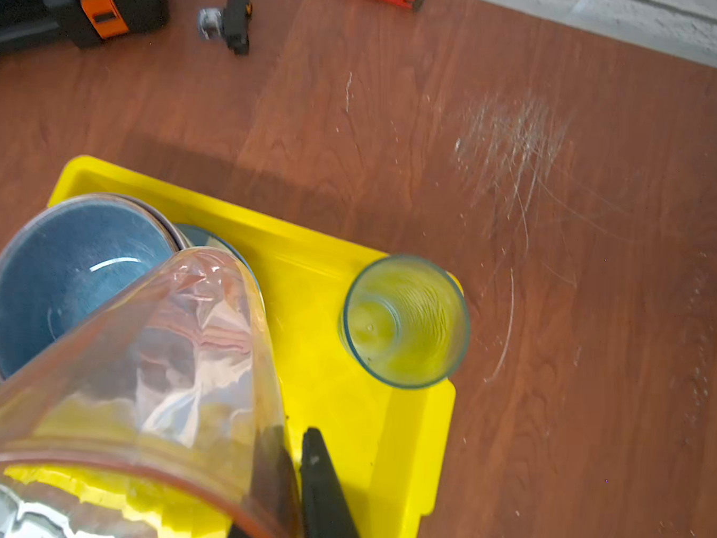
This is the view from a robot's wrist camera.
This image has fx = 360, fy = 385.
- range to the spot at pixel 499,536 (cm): 38.1
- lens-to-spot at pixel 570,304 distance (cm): 43.4
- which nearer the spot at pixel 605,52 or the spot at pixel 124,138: spot at pixel 124,138
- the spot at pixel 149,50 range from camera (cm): 41.0
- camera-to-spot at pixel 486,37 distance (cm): 48.2
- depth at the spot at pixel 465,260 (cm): 42.5
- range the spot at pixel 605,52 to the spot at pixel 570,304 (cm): 30.9
